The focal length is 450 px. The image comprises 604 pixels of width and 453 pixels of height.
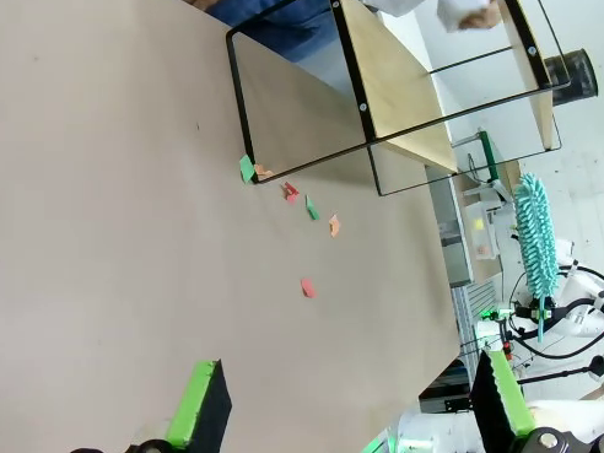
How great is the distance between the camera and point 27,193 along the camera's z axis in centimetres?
28.1

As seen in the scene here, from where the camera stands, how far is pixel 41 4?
30.9 centimetres

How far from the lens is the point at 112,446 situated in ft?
0.93

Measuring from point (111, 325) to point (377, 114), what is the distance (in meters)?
0.33

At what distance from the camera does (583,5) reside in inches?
82.29

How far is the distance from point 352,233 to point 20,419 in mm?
565

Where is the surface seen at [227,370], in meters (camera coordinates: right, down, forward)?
(-0.073, 0.138, 0.410)

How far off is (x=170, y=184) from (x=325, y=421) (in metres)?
0.35

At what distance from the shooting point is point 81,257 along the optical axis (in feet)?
1.02

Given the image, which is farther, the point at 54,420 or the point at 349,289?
the point at 349,289

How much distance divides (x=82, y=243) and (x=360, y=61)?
12.94 inches

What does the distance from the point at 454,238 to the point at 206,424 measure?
77.67 inches

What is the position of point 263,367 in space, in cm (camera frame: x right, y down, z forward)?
(-4.2, 15.0, 45.5)

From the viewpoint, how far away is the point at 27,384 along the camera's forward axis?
0.804ft

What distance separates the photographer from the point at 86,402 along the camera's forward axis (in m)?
0.28

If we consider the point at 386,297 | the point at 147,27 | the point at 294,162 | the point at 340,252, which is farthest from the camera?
the point at 386,297

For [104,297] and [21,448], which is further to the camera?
[104,297]

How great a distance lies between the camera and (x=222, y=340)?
417mm

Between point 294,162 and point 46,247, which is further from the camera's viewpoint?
point 294,162

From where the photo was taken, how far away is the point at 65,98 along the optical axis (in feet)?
1.06

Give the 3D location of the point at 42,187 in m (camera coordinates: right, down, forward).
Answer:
(-0.194, -0.031, 0.293)

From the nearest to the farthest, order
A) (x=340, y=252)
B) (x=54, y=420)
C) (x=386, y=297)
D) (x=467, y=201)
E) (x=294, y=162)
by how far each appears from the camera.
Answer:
(x=54, y=420)
(x=294, y=162)
(x=340, y=252)
(x=386, y=297)
(x=467, y=201)

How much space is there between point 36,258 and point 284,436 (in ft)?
1.05
